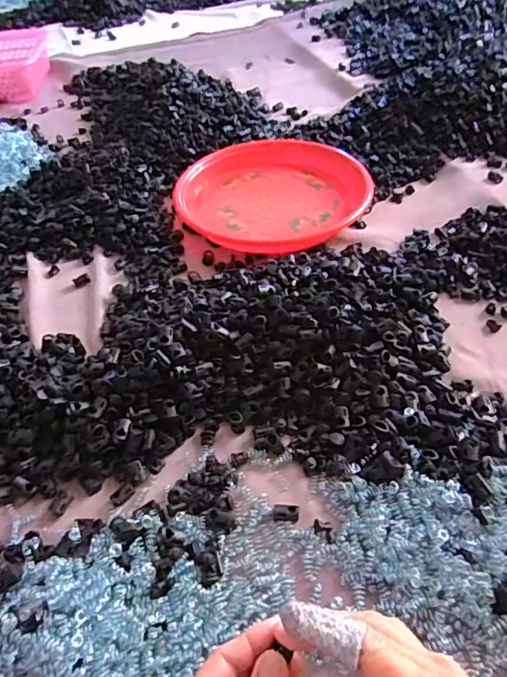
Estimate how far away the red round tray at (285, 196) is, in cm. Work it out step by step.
Edge pixels: (172, 196), (373, 196)
Real size: about 26.7 cm
Apparent size = 373 - 172 = 201 px
Focal length: about 500 px
Depth = focal length * real size / apparent size = 500 * 26.7 / 201 = 66.4 cm
